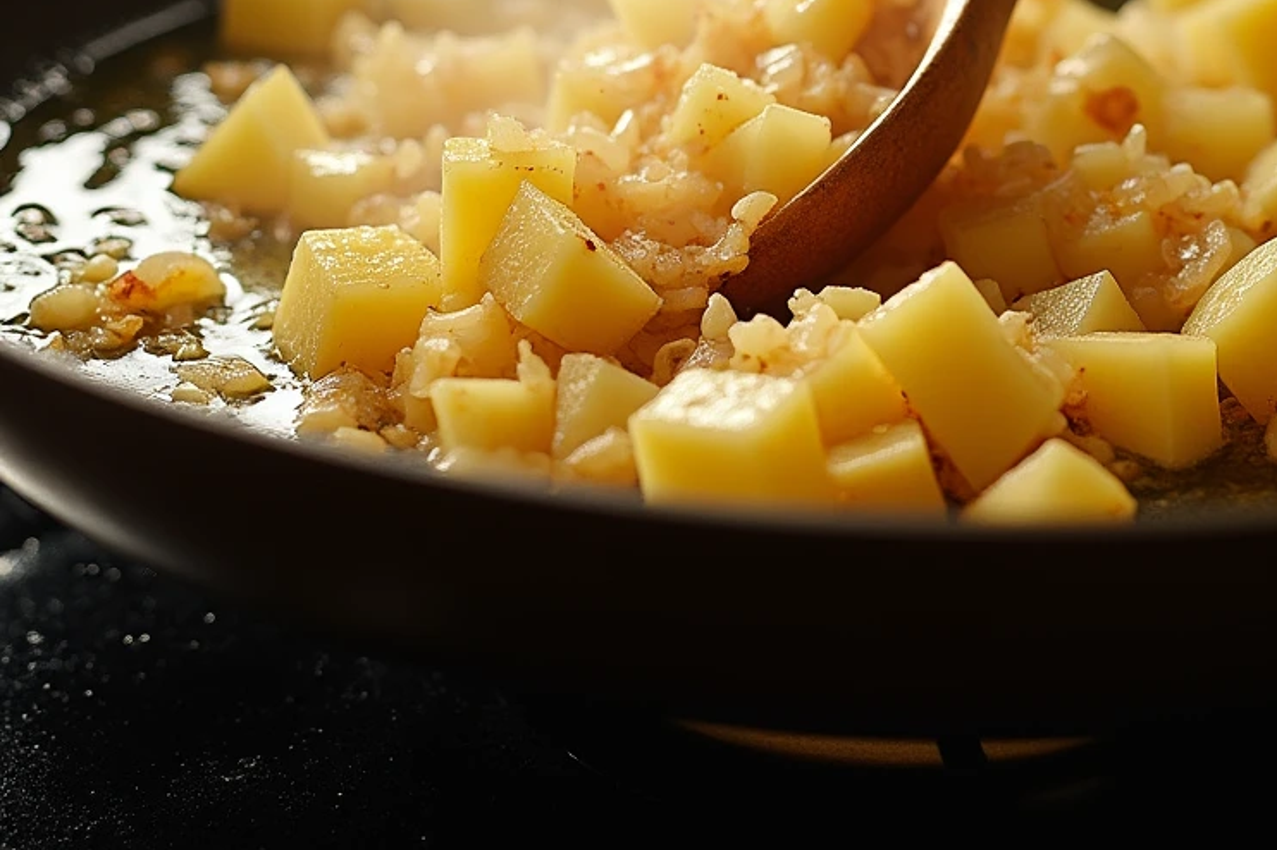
How far back from the diced potato at (964,375) is point (400,184) along the optical axis? Reply in plain English.
Answer: 0.082 m more distance.
Distance of point (479,312) from camera < 0.22 m? Yes or no?
Answer: no
Work out how far point (493,312) is from the camera's viewpoint. Reply in plain English.
Answer: Close to 0.481 m.
